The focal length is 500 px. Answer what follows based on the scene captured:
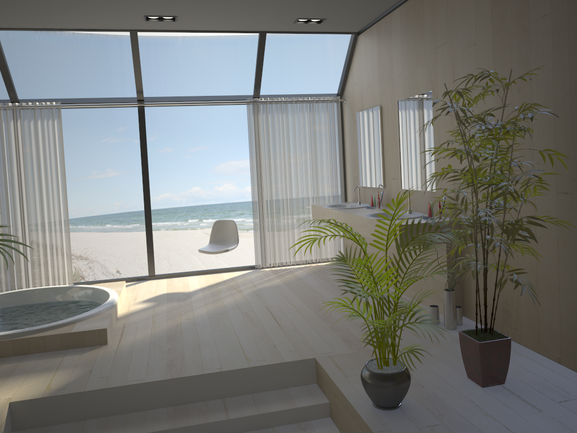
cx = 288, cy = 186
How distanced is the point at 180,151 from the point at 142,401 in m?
13.4

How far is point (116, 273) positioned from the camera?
50.8 feet

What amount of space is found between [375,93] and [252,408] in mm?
3538

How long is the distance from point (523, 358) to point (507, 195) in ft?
3.85

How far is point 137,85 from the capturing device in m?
5.68

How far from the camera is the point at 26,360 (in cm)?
351

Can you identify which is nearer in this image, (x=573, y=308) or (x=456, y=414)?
(x=456, y=414)

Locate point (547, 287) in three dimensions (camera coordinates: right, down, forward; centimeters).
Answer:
(159, 62, 306)

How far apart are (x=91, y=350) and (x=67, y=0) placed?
2857 millimetres

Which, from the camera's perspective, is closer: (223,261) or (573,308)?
(573,308)

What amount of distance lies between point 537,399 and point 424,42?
115 inches

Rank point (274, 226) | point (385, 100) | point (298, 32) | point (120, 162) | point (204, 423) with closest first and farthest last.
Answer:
point (204, 423) → point (385, 100) → point (298, 32) → point (274, 226) → point (120, 162)

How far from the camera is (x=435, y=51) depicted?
416cm

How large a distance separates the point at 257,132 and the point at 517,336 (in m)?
3.71

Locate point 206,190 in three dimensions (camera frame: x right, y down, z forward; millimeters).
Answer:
(-2661, 121, 16188)

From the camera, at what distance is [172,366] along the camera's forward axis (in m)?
3.26

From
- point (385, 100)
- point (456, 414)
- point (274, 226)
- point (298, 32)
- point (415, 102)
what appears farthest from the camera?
point (274, 226)

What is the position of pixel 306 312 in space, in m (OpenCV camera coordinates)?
(0.16, 1.09, 4.30)

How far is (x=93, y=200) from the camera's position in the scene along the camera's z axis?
15190 mm

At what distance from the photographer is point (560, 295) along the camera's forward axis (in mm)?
2963

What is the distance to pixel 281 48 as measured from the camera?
16.2 meters

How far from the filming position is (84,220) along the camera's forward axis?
1507 cm

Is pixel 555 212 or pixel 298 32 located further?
pixel 298 32
